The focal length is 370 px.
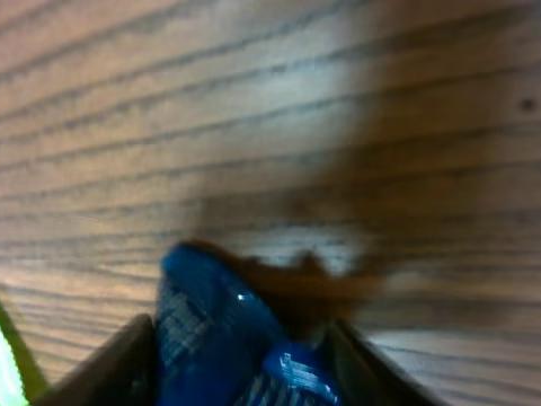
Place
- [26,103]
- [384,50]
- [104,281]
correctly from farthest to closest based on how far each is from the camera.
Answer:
[104,281], [26,103], [384,50]

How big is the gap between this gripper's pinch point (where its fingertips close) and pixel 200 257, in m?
0.023

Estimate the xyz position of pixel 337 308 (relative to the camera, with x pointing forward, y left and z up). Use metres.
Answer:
(0.098, -0.017, -0.028)

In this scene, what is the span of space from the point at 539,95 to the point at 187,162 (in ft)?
0.239

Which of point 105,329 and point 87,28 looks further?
point 105,329

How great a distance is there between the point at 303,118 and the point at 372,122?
1.4 cm

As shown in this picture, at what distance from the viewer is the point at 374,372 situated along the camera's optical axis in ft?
0.215

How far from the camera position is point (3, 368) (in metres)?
0.137

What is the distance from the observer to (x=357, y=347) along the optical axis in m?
0.075

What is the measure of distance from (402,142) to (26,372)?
0.171 meters

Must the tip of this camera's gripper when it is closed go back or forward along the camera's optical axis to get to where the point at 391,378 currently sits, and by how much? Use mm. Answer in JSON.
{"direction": "back", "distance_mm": 31}

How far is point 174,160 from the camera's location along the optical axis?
0.297ft

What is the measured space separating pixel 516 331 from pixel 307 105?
7.2cm

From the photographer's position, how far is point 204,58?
7.9 centimetres

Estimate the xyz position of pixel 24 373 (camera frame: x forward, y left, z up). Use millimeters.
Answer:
(147, 106, -73)

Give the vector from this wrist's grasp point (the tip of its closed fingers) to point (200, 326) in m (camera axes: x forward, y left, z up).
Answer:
(-0.011, 0.008, 0.006)

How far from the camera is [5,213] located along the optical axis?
11.1cm

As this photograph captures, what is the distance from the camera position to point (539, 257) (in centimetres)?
8.2

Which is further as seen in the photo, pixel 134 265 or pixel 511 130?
pixel 134 265

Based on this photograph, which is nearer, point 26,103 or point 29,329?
point 26,103

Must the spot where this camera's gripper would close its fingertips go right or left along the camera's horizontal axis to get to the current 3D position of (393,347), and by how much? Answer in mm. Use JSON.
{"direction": "right", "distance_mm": 41}

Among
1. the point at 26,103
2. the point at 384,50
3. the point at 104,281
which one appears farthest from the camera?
the point at 104,281

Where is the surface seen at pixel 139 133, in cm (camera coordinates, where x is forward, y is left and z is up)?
(9.0, 3.3, 1.8)

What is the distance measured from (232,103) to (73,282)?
84 millimetres

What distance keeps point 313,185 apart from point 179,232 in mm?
40

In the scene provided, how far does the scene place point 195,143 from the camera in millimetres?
88

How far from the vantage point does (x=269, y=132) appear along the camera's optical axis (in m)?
0.083
